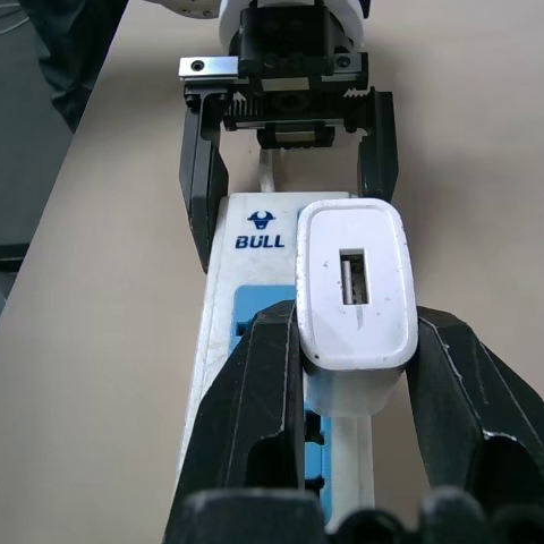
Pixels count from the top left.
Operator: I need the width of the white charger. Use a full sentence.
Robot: The real-world width of the white charger is close to 23 millimeters.
